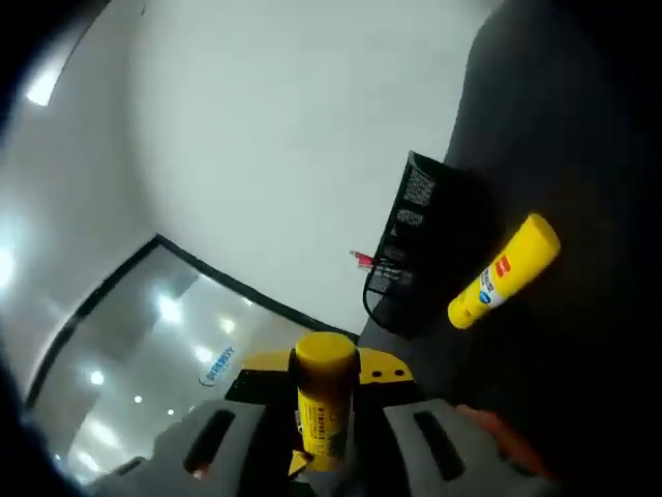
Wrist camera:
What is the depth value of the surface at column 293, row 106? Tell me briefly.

The depth is 53.2 cm.

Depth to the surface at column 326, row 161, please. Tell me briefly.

It's roughly 60.1 cm from the lens.

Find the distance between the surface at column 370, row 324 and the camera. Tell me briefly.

80.3 cm or so.

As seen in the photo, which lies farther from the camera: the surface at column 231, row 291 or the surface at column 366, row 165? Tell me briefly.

The surface at column 231, row 291 is farther.

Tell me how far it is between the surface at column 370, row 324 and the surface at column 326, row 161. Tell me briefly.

About 61.0 cm, straight-line.

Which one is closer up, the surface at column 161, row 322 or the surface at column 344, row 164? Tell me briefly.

The surface at column 344, row 164, I think.

